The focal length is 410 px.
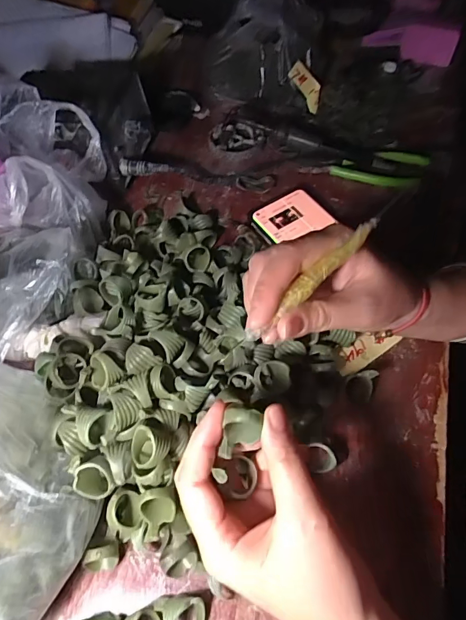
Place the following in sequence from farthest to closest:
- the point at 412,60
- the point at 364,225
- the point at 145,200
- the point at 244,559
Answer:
the point at 412,60, the point at 145,200, the point at 364,225, the point at 244,559

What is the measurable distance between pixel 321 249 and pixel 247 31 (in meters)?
0.467

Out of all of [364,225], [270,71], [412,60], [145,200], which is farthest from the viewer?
[412,60]

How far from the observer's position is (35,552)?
0.238 metres

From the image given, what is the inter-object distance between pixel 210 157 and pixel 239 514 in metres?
0.429

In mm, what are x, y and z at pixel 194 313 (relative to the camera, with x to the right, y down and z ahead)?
(-34, 3, 361)

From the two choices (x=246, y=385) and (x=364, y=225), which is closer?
(x=364, y=225)

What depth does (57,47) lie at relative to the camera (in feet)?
1.872

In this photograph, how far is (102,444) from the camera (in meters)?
0.273

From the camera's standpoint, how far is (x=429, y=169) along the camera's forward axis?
502mm

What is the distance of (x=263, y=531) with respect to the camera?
21.3 centimetres

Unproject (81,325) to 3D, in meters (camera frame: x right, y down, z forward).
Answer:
(-0.128, 0.013, 0.348)

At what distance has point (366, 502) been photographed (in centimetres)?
30.7

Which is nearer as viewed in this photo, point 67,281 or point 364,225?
point 364,225

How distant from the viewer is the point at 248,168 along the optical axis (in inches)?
19.94

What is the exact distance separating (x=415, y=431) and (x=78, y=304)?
298mm

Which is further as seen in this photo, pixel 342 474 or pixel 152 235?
pixel 152 235

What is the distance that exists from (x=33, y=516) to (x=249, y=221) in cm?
33.7

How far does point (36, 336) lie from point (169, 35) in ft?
1.915

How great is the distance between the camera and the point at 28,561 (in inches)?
9.27

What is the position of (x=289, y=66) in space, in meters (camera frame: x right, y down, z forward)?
(0.075, -0.319, 0.547)

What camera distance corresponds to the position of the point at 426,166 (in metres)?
0.503

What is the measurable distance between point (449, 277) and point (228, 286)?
0.186m
